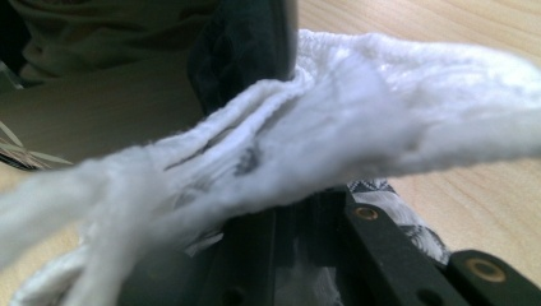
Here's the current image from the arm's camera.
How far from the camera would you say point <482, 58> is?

approx. 4.5 in

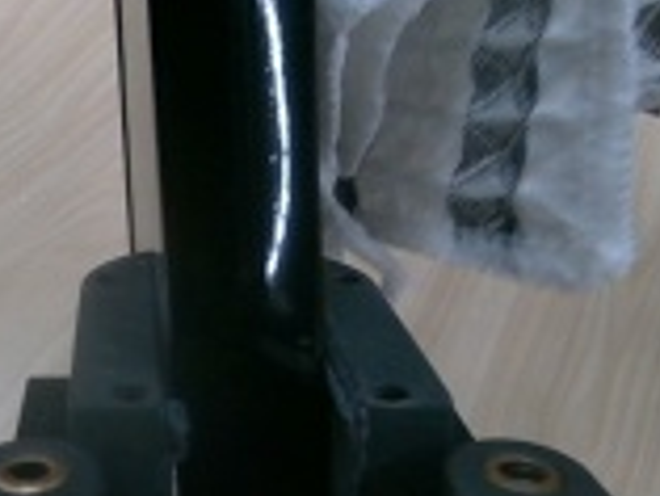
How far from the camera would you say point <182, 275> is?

approx. 3.1 in

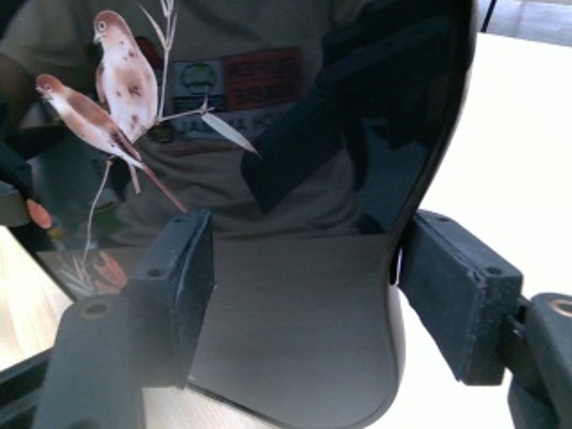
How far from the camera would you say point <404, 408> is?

approx. 7.5 in

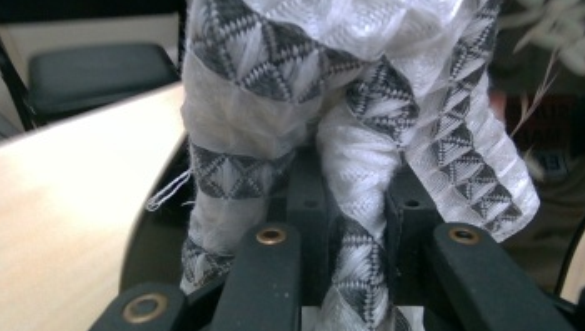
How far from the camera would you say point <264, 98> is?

approx. 3.1 in

